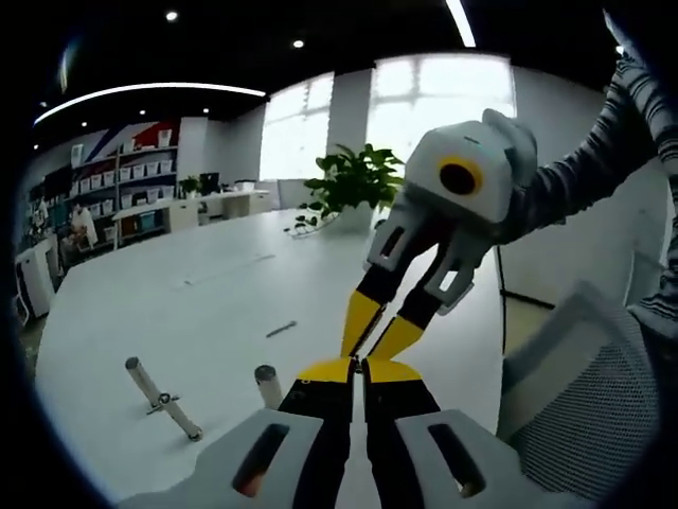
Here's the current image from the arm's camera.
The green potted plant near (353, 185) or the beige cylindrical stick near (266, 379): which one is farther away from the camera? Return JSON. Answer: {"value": "green potted plant"}
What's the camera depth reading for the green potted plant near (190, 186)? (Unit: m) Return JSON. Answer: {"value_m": 2.396}
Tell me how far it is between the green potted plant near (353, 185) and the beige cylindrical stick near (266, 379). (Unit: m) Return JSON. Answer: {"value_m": 0.759}
